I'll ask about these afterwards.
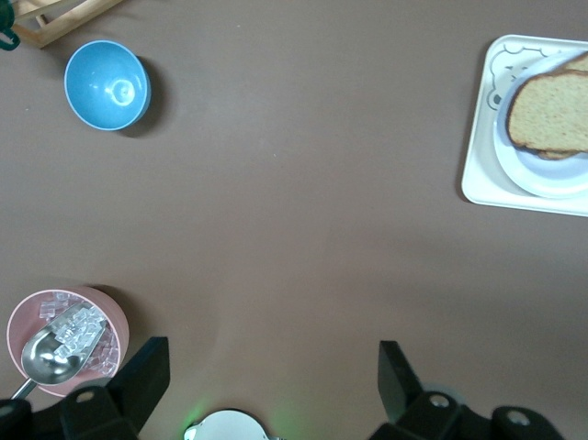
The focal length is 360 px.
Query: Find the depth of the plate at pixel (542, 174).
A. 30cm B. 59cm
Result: B
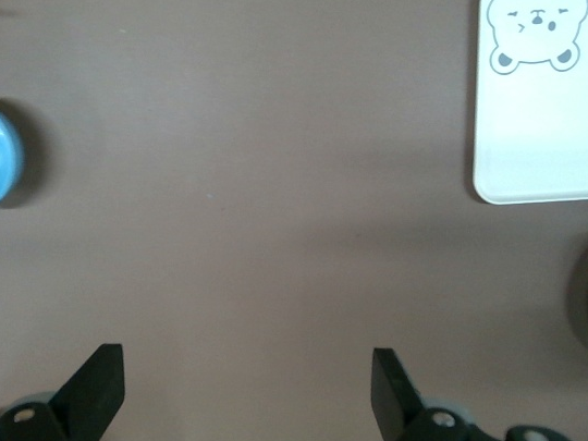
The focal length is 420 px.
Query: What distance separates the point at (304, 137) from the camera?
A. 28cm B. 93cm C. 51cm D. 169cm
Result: C
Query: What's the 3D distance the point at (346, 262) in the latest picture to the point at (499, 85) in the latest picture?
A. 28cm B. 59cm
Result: A
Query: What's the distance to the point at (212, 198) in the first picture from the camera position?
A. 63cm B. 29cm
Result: A
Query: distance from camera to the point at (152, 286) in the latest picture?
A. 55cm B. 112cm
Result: A
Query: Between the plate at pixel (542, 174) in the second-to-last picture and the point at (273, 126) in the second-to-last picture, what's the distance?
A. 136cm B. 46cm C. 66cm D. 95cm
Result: B
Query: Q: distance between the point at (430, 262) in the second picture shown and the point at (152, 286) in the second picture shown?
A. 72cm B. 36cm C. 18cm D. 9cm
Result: B
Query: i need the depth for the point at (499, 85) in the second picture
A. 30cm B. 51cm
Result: B
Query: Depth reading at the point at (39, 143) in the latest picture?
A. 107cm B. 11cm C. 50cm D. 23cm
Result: C
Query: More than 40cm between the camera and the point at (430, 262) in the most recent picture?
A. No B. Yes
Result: B
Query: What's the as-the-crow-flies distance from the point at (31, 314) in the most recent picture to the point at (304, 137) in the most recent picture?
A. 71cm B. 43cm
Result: B
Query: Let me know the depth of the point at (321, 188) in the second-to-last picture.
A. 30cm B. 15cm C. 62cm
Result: C
